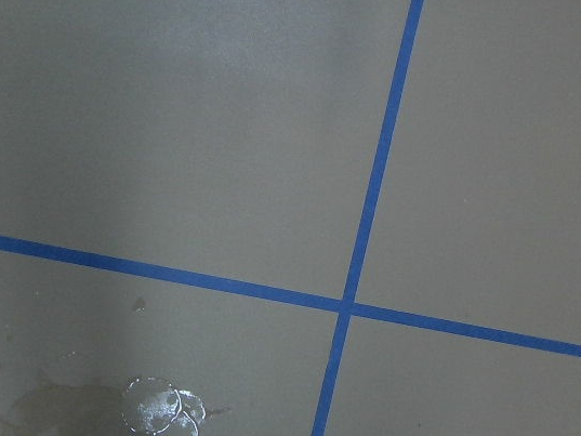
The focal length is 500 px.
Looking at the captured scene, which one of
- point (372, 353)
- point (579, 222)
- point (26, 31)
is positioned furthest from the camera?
point (579, 222)

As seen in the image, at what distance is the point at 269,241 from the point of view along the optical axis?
37.7 centimetres

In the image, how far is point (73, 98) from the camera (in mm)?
343

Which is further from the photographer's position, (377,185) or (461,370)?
(461,370)

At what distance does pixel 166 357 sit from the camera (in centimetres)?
36.8

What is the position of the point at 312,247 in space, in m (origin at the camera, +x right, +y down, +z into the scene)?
(0.017, 0.022, 0.384)

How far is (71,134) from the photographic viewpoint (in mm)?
344

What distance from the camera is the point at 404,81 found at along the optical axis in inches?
15.33

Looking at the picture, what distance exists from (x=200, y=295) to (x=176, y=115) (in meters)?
0.134

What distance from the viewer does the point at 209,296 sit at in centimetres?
37.1

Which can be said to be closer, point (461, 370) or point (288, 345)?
point (288, 345)

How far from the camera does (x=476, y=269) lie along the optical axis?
1.355 ft

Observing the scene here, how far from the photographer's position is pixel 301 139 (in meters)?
0.377

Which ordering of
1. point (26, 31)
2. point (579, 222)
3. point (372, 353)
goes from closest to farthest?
point (26, 31) < point (372, 353) < point (579, 222)

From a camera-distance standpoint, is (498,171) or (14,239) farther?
(498,171)

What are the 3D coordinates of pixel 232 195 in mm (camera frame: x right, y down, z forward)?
(-43, -17, 369)

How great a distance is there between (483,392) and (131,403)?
0.283 m

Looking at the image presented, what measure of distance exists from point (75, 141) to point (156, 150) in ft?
0.183

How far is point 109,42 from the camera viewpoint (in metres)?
0.345

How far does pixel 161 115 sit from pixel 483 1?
0.267 metres

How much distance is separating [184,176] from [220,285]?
0.277ft

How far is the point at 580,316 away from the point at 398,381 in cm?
17.0

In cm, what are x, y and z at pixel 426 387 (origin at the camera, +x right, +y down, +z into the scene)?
(11.1, 13.8, 41.2)
